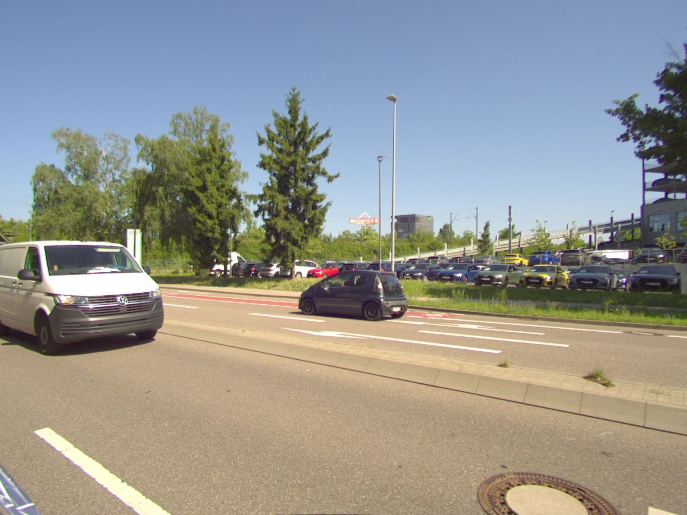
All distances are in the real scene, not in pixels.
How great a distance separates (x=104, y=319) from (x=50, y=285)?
1135 millimetres

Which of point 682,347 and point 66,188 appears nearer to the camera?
point 682,347

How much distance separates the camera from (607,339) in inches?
366

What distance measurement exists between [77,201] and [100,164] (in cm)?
518

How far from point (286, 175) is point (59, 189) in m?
37.3

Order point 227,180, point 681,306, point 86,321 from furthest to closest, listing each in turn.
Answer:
point 227,180, point 681,306, point 86,321

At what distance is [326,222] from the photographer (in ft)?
102

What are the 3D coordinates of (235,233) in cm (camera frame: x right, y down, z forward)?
(-901, -197, 3553)

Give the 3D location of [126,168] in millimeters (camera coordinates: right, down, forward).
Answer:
(-28405, -11388, 55106)

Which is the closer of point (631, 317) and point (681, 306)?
point (631, 317)

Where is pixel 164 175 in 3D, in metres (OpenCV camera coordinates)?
(-15.63, -6.93, 36.89)

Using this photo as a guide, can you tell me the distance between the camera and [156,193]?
39.1 meters

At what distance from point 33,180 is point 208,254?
31359mm

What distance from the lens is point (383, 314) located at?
11.7 meters

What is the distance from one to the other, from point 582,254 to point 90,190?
5214cm

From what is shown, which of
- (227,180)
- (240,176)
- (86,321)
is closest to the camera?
(86,321)

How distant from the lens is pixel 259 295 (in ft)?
86.3

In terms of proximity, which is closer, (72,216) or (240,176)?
(240,176)

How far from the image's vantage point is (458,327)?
11.2 metres

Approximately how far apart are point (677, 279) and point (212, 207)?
28.9 m

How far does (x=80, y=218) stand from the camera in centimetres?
4887

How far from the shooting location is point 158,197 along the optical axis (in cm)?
3533

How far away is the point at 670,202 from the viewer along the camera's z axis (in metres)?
74.8
